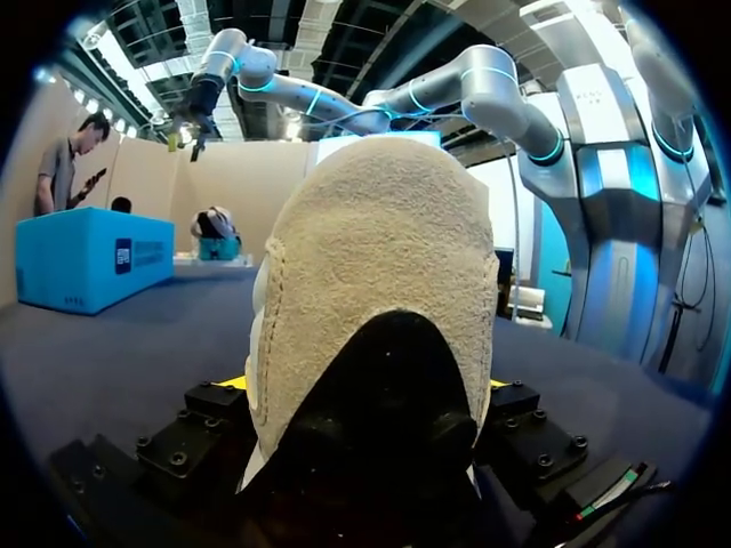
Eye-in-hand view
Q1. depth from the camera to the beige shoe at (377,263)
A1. 6 cm.

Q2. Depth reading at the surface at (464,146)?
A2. 401 cm.

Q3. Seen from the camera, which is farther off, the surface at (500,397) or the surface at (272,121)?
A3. The surface at (272,121).

